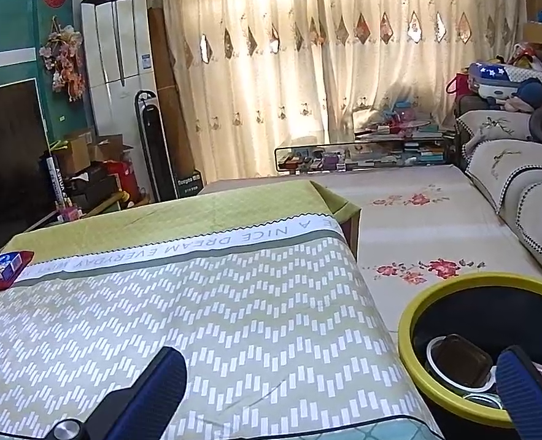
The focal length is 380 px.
Pixel (x=173, y=104) and pixel (x=252, y=386): which is further from the camera?

pixel (x=173, y=104)

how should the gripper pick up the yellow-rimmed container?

Pinch the rim with one finger inside and one outside, then lift slowly and keep it upright so the contents don't spill.

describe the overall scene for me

It's a cluttered living room seen over a large surface covered with a patterned cloth. Light comes through cream curtains at the back, with a sofa on the right and a dark TV-like screen and boxes on the left. A round bin-like container with a yellow rim sits at the lower right.

Any idea how far the yellow-rimmed trash bin at pixel (x=503, y=330) is from pixel (x=401, y=185)? Use centimeters. Round it. Digits only.

183

As seen in the photo, which lies farther from the camera: pixel (x=78, y=160) or pixel (x=475, y=420)?

pixel (x=78, y=160)

Which is closer: the yellow-rimmed trash bin at pixel (x=503, y=330), the tabletop at pixel (x=234, y=336)?

tabletop

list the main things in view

Patterned cloth, yellow-rimmed container, curtains, sofa, dark screen, boxes, glass-sided shelf

